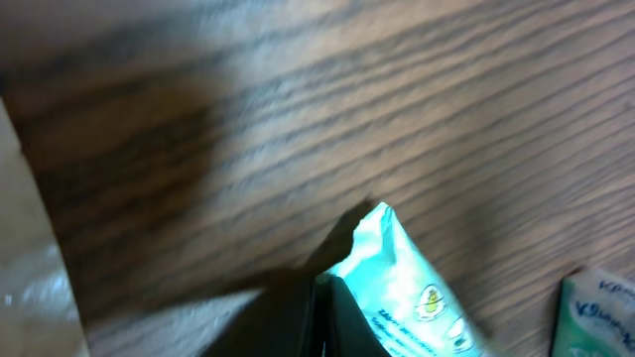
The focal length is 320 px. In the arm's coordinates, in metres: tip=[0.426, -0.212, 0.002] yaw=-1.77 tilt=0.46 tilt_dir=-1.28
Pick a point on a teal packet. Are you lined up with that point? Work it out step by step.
Teal packet: at (596, 313)
Spot straight below the gripper: (304, 278)
Offset right in the image: about 0.149 m
Offset up in the image: about -0.045 m
Image right, in the arm's axes = (cos(yaw), sin(yaw)) = (cos(-1.77), sin(-1.77)) = (-0.198, -0.980)
Image up, in the arm's axes = (-sin(yaw), cos(yaw)) = (0.980, -0.198)
Move = offset right * image right + offset up * image up = 0.149 * (-0.198, -0.980) + (-0.045) * (0.980, -0.198) = (-0.074, -0.137) m
Goal = tip + move = (0.426, -0.212) + (-0.074, -0.137) = (0.352, -0.349) m
Distance to move = sqrt((-0.074)^2 + (-0.137)^2) = 0.156 m
Lined up (within 0.02 m)? 0.156 >= 0.02, so no
